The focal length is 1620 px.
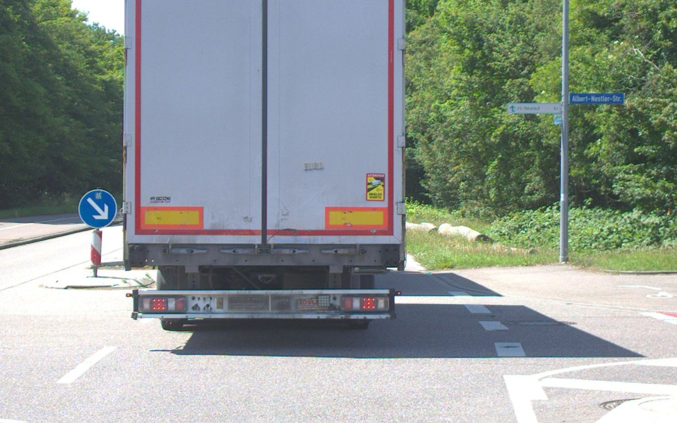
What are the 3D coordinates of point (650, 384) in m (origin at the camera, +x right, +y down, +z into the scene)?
(2.38, 1.31, 12.46)

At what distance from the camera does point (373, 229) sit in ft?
46.5

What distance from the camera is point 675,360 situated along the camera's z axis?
1427 cm

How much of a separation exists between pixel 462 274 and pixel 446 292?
5.29 m

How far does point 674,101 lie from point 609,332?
17218 millimetres

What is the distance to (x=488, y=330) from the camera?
17.7 m

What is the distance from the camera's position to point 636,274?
26.5 metres

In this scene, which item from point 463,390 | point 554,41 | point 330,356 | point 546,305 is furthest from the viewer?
point 554,41

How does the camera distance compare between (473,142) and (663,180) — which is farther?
(473,142)

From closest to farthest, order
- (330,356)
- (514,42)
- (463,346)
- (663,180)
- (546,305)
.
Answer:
(330,356) < (463,346) < (546,305) < (663,180) < (514,42)

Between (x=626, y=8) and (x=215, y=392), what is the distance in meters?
30.7

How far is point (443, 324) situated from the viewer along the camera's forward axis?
18502 millimetres

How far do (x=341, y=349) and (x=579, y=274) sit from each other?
13.3 m

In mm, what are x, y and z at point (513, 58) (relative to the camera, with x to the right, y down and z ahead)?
(5721, -4966, 53241)

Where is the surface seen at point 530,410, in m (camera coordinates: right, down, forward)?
(1.29, 1.33, 11.00)

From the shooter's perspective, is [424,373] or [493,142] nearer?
[424,373]

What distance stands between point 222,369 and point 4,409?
2898 mm

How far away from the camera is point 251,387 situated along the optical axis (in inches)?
487

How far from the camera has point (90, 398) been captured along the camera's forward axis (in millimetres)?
11611

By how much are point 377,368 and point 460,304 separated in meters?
8.44

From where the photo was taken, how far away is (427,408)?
11156 millimetres

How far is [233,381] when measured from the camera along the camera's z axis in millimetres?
12701

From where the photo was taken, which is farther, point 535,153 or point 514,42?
point 535,153
